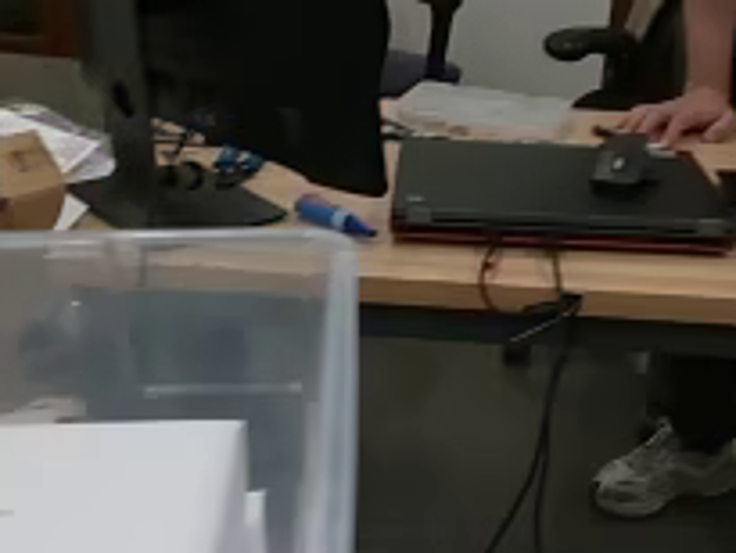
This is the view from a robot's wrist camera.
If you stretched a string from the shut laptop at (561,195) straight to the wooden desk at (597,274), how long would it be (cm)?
It comes to 11.9 cm.

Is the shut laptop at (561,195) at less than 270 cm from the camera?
Yep.

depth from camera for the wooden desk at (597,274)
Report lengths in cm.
About 105.6 cm.

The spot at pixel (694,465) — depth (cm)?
It's roughly 195.1 cm from the lens.

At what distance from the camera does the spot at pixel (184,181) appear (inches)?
47.4 in.

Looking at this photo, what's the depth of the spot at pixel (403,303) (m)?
Somewhere near 1.055 m.

